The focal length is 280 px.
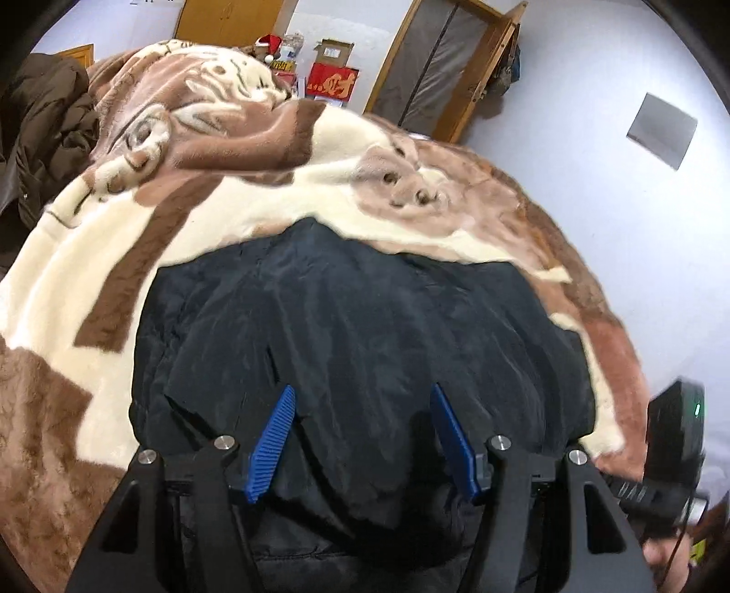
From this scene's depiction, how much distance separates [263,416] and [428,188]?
587 mm

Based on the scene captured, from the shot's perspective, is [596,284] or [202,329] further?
[596,284]

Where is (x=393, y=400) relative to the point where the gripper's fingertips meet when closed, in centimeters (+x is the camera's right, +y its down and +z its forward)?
(1.8, 1.1, 1.3)

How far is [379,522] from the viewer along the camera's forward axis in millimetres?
108

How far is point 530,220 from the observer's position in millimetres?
664

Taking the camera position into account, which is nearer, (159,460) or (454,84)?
(159,460)

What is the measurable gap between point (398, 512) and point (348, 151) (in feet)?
1.866

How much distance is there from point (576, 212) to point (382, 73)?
79.87 inches

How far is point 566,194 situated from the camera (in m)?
1.195

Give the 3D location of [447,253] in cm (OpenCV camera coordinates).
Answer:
(13.8, -9.6, 42.6)

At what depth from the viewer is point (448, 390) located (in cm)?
10.2

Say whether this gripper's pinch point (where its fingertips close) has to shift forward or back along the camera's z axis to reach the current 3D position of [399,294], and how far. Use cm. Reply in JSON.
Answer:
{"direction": "forward", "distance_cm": 5.6}

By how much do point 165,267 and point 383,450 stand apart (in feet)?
0.736

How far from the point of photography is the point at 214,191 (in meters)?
0.357

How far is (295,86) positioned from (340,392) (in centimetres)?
256.9

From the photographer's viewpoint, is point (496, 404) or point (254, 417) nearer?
point (254, 417)

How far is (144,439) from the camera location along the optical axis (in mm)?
131

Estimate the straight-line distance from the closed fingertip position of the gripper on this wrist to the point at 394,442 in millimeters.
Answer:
35

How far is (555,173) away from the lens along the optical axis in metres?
1.259

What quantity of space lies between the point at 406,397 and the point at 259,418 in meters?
0.084

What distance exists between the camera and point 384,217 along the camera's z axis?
46.8 centimetres

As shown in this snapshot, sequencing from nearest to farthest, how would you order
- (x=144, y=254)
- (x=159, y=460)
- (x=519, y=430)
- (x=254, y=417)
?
(x=159, y=460) < (x=254, y=417) < (x=519, y=430) < (x=144, y=254)

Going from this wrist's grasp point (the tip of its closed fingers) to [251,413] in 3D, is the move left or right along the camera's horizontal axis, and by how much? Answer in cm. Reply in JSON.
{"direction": "left", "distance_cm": 3.7}

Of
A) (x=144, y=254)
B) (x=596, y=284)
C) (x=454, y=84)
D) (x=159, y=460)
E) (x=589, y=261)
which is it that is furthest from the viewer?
(x=454, y=84)

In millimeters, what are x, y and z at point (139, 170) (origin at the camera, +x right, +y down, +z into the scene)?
(-365, -237, 309)

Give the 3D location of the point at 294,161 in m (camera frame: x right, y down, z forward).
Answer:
(-0.127, -0.291, 0.472)

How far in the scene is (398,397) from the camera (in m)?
0.144
